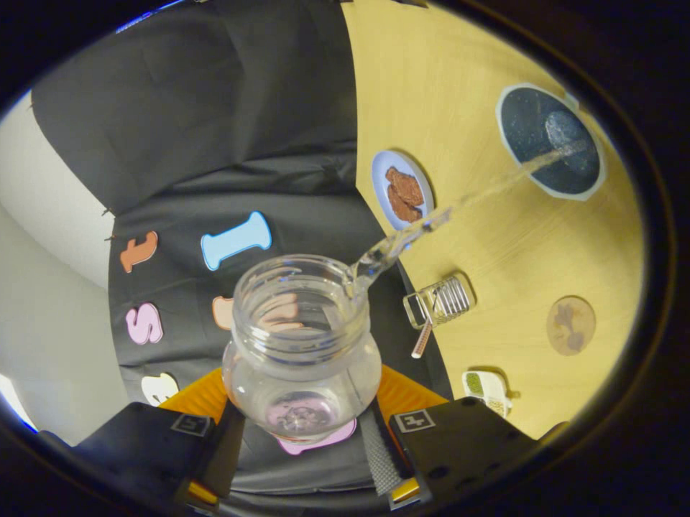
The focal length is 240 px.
The range from the camera to the point at column 187, row 196 is 93 cm.
The estimated depth of the small plate at column 402, row 189 from the camera is 44 cm.
The straight-line distance between the point at column 305, row 129 and the small plate at column 402, row 189 is 66 cm.
The distance between the lens and the point at column 305, row 129 is 83 cm.
Of the point at column 111, row 261 and the point at column 242, row 107, the more distant from the viewpoint is the point at column 111, row 261.
The distance separating the point at column 435, row 164 and the point at column 457, row 250 is roughly 17 cm.
The z-distance from the camera to the point at column 435, row 164 is 33 cm.
As the crow flies, the point at column 111, row 261 to the point at column 128, row 252 is 19 cm.
